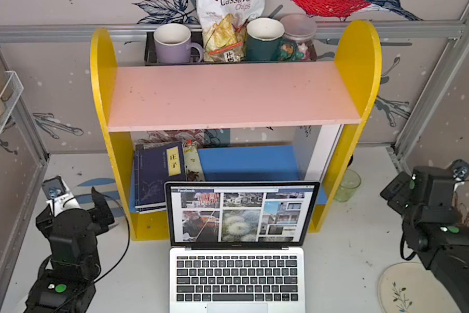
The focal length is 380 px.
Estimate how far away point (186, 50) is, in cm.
83.6
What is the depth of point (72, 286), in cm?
56.8
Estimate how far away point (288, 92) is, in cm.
78.3
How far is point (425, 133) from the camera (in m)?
1.18
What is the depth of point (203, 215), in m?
0.79
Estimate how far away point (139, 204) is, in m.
0.90
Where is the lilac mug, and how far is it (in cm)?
(173, 44), 82.4 cm
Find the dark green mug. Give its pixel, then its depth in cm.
(265, 33), 86.3 cm
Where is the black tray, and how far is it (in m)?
(150, 52), 0.869 m
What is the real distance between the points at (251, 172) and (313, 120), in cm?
28.8
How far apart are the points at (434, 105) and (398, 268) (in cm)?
50.4
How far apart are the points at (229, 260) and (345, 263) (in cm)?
33.8
